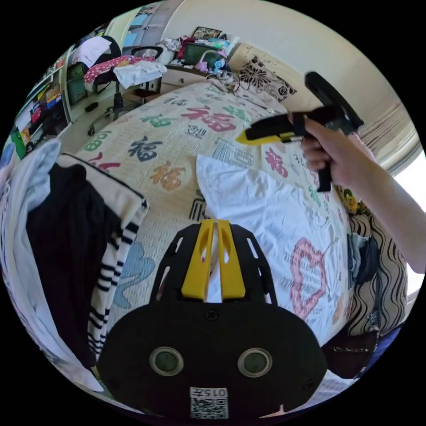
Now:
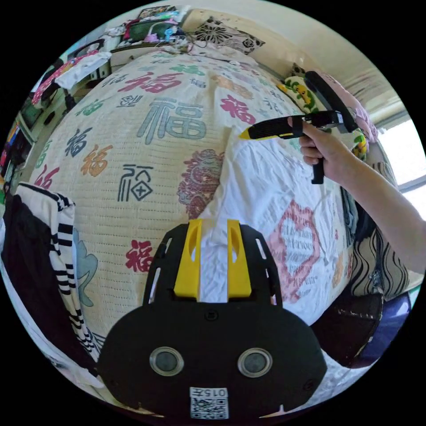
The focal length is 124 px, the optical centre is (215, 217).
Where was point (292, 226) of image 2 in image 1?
[307, 263]
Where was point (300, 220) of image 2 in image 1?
[313, 259]
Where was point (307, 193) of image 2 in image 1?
[320, 239]
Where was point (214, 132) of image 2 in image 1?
[261, 181]
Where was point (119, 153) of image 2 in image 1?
[192, 178]
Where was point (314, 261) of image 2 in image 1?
[321, 295]
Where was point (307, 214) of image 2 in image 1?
[318, 255]
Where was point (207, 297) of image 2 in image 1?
hidden
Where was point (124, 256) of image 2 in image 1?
hidden
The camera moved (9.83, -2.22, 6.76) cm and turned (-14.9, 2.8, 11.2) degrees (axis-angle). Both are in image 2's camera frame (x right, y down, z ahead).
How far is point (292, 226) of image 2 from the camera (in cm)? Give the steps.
In image 1: (307, 263)
Lens distortion: too large to triangulate
Estimated depth ≈ 30.7 cm
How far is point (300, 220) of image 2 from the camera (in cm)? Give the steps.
In image 1: (313, 259)
Lens distortion: too large to triangulate
Estimated depth ≈ 32.4 cm
